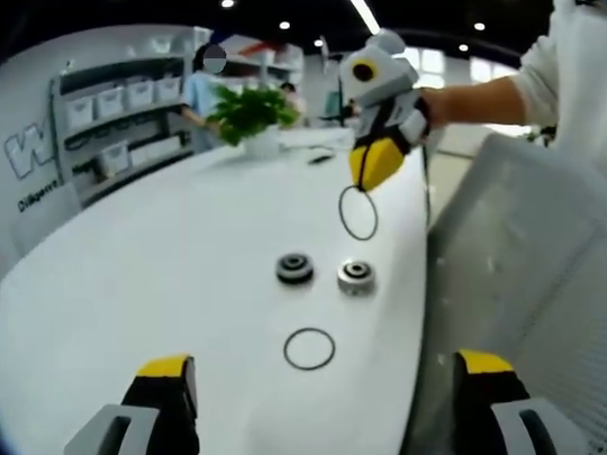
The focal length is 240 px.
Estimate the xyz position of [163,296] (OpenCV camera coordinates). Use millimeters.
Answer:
(-177, 81, 253)

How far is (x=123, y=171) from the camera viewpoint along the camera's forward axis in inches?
69.58

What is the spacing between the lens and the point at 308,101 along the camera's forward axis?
452.5 centimetres

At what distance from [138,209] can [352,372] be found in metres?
0.662

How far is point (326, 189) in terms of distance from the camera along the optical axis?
0.531 metres

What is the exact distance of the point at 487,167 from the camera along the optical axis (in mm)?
249

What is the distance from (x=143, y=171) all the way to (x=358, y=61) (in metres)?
2.752

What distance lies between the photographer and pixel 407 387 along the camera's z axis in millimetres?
142

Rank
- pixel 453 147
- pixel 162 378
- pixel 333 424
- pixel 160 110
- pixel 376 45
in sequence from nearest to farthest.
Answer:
pixel 162 378 → pixel 333 424 → pixel 376 45 → pixel 160 110 → pixel 453 147

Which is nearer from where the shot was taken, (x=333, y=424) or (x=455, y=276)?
(x=333, y=424)

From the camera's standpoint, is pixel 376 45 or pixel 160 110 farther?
pixel 160 110

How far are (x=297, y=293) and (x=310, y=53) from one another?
5435mm

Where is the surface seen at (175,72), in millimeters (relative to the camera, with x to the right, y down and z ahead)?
(-1559, -1893, 2131)

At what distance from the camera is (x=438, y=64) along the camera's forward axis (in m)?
3.487

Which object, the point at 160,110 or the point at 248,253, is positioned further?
the point at 160,110

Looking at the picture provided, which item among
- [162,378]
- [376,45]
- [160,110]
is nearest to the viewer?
[162,378]

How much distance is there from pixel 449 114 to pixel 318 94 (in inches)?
192.02

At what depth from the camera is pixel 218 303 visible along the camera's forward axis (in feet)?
0.789

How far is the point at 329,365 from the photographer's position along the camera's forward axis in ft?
0.556

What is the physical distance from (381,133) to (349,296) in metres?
0.167

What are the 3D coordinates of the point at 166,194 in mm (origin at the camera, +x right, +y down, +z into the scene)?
(-415, -105, 638)

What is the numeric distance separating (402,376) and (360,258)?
0.164m

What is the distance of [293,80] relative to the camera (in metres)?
4.041
